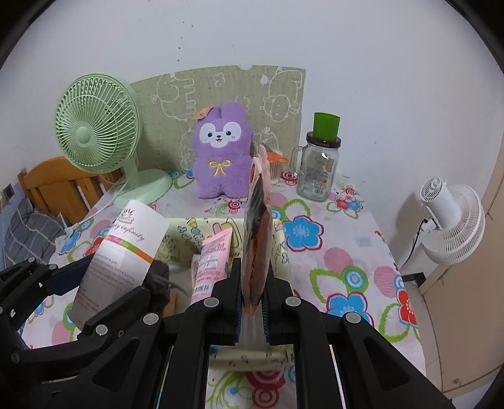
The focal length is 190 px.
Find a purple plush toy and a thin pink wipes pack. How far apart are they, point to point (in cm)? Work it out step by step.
Purple plush toy: pixel (220, 157), depth ~ 38.2 cm
Thin pink wipes pack: pixel (257, 238), depth ~ 6.7 cm
Offset in the image plane ~ 14.3 cm
Depth offset = 38.2 - 6.7 = 31.5 cm
Straight-line distance = sqrt(offset in the image plane**2 + depth offset**2) = sqrt(14.3**2 + 31.5**2) = 34.6 cm
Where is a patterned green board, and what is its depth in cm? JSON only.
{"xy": [229, 94], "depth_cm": 40.0}
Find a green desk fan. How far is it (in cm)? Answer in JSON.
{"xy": [97, 125], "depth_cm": 23.2}
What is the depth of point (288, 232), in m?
0.342
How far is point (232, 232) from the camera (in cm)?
22.2
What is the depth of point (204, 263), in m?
0.185
